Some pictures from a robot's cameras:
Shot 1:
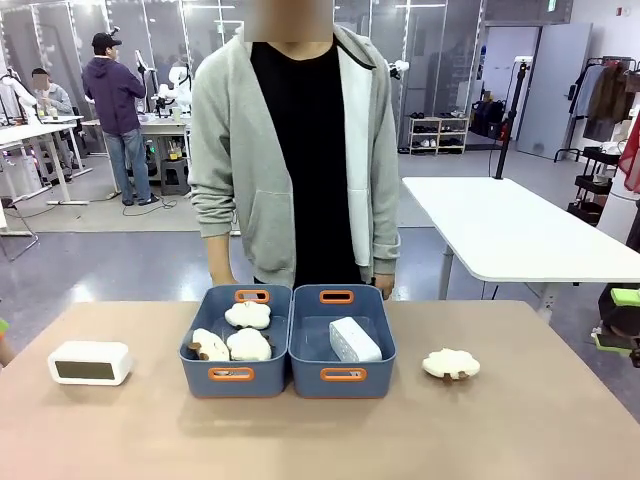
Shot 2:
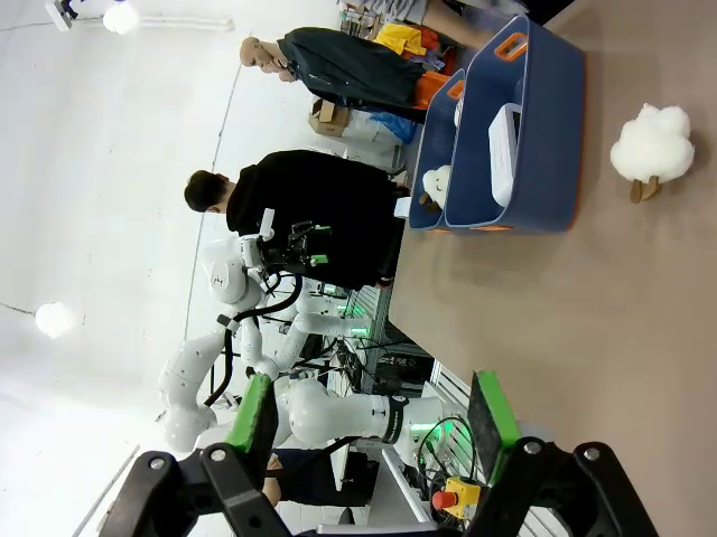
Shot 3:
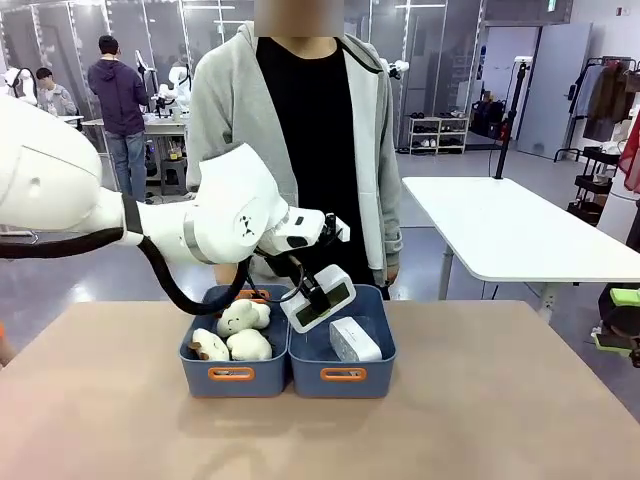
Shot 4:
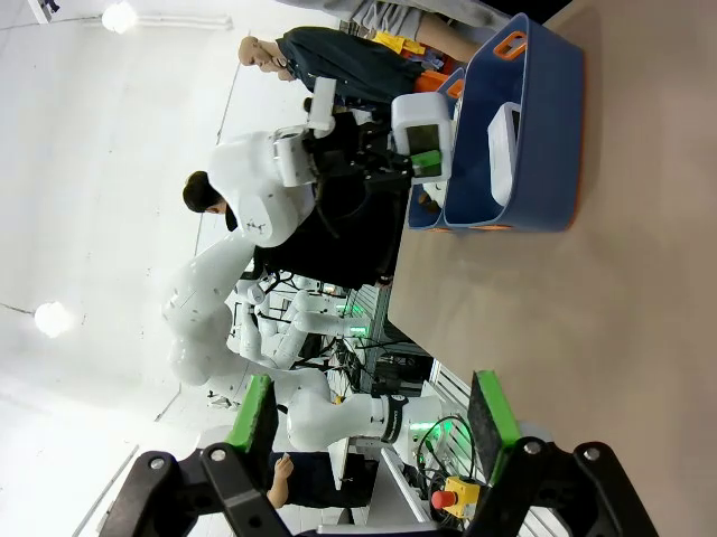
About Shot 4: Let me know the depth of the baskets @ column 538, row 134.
0.39 m

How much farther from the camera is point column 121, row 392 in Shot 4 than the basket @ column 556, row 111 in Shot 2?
3.78 m

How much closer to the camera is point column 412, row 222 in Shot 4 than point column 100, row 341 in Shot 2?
3.54 m

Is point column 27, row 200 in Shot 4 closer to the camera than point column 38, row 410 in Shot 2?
No

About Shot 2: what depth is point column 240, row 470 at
0.08 m

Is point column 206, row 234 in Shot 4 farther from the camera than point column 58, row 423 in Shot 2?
Yes

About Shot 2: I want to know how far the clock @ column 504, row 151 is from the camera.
0.45 m

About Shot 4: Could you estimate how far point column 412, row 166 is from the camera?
0.51 m

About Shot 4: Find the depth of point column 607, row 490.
0.07 m

